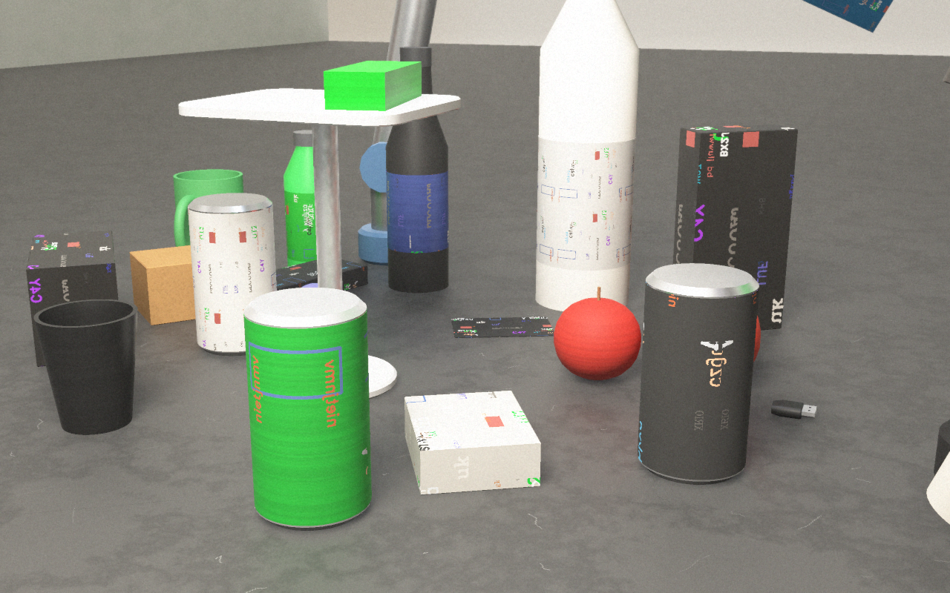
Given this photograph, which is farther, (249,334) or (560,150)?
(560,150)

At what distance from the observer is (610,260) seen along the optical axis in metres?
0.987

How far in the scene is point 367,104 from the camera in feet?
2.283

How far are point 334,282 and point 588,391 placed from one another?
20.2cm

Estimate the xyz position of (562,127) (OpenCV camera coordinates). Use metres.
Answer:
(0.076, -0.149, 0.957)

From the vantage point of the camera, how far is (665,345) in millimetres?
635

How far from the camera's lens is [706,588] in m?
0.540

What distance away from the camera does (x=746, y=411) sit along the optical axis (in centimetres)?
65.1

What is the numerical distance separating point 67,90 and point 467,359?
257.8 cm

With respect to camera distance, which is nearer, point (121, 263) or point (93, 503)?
point (93, 503)

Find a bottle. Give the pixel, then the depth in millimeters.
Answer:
[418,196], 1033 millimeters

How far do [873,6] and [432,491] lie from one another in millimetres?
743

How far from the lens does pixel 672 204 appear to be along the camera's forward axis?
1.490 m

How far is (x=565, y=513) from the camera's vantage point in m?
0.617

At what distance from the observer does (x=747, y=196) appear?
907 mm

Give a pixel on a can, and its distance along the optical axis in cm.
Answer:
(697, 372), 63.0 cm

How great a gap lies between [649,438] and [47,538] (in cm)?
34.6

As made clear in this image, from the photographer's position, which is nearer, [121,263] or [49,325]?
[49,325]

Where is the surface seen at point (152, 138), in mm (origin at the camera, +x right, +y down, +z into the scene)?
(-624, -305, 2113)
